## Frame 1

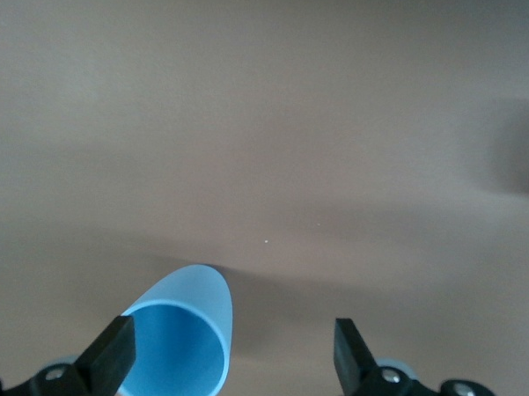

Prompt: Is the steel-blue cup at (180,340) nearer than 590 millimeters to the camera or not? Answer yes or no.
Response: yes

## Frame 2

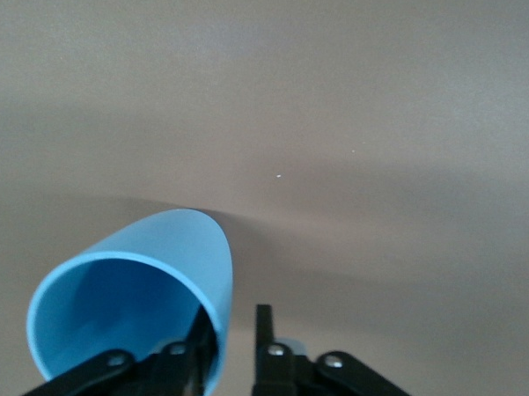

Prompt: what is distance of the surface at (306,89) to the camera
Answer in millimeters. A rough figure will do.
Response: ~208 millimeters

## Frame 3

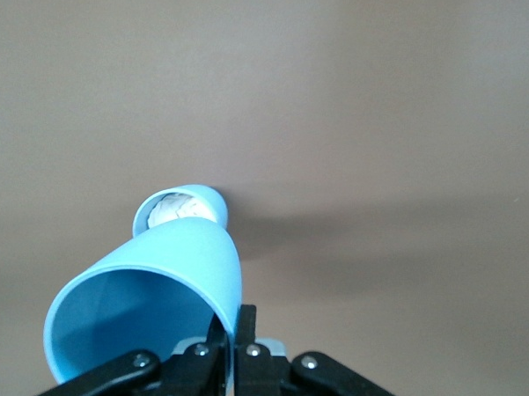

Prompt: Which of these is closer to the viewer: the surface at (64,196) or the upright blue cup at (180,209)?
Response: the upright blue cup at (180,209)

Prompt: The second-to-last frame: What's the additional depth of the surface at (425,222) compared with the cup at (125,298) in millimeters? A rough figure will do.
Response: ~36 millimeters

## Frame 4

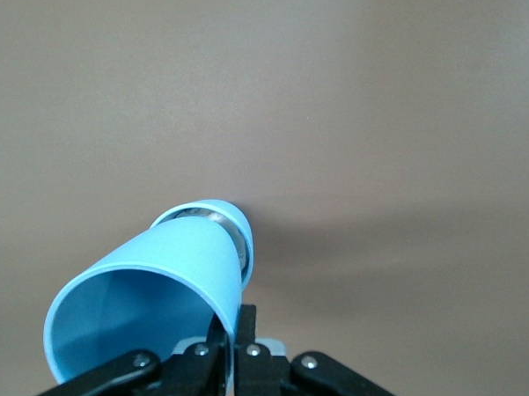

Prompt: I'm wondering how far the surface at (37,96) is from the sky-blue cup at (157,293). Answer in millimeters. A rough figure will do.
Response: ~251 millimeters

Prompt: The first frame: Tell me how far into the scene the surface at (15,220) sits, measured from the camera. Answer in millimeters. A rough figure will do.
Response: ~305 millimeters

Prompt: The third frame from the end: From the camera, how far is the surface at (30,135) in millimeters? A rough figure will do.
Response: ~220 millimeters

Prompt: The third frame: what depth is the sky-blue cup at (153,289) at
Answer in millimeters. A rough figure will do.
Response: ~214 millimeters

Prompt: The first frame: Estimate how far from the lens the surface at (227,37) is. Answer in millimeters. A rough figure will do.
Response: ~280 millimeters

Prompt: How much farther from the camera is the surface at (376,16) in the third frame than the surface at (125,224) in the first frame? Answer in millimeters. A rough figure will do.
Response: 50 millimeters

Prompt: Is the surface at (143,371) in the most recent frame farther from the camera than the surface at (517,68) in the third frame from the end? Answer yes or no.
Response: no

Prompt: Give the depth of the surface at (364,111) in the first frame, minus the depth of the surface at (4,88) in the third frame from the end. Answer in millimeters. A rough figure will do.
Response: 75 millimeters

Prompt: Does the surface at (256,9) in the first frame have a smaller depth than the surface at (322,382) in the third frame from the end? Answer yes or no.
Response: no

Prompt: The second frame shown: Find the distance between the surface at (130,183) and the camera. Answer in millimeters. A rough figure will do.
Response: ~226 millimeters

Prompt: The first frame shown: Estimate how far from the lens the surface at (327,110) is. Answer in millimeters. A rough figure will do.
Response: ~288 millimeters

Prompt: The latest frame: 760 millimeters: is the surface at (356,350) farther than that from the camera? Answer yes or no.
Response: no

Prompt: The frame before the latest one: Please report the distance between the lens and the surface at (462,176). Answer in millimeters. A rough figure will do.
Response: ~380 millimeters

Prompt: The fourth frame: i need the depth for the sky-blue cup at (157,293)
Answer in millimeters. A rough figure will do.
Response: ~214 millimeters

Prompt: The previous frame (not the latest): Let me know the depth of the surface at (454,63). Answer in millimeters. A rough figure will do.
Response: ~359 millimeters

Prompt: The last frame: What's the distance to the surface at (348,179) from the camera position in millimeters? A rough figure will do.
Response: ~334 millimeters

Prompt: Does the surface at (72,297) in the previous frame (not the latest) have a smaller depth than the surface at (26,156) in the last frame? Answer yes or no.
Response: yes

